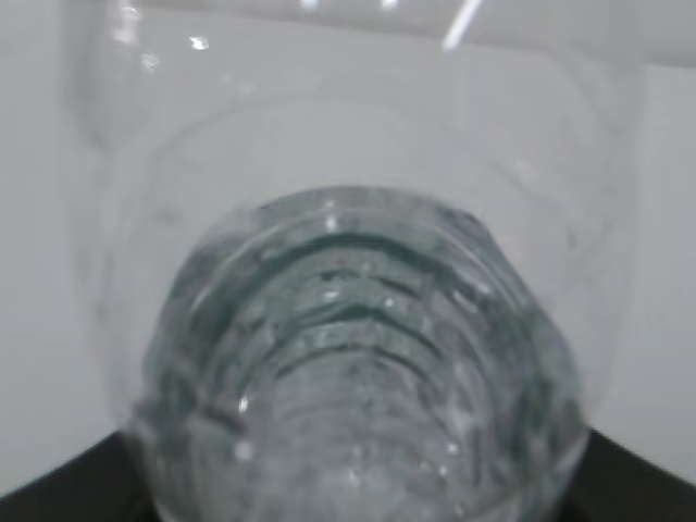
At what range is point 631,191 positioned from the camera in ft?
0.814

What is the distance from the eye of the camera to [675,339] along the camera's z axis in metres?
0.184

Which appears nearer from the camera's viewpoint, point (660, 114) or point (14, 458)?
point (14, 458)

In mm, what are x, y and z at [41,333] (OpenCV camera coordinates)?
(-106, 32, 184)

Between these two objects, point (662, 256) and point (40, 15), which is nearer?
point (662, 256)

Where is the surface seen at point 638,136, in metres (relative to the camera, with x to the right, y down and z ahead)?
(0.152, -0.055, 0.283)

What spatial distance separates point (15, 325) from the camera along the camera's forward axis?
0.187 m

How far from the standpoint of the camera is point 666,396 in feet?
0.548

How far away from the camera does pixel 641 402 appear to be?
0.165 meters

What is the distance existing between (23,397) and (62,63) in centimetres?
25.7

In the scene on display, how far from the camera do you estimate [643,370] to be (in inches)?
6.86

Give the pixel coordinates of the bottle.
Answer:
(353,360)

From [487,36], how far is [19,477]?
34.8 centimetres

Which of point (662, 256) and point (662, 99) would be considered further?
point (662, 99)

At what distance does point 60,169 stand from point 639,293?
0.265 meters

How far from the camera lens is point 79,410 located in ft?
0.531

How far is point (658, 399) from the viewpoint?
6.55 inches

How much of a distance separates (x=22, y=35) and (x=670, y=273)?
1.398 feet
